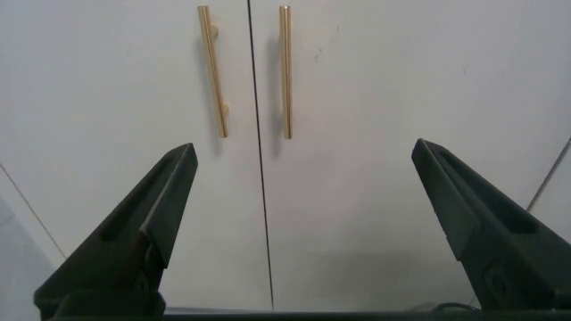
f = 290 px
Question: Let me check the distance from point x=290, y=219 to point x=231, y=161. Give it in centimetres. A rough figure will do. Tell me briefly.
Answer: Best guess: 14 centimeters.

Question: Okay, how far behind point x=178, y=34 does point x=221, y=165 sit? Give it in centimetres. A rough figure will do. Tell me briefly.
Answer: Point x=221, y=165 sits 10 centimeters further back.

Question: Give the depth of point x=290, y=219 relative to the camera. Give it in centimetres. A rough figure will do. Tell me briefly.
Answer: I'd estimate 48 centimeters.

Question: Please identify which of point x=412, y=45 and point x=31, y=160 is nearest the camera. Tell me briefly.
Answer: Point x=412, y=45 sits closer.

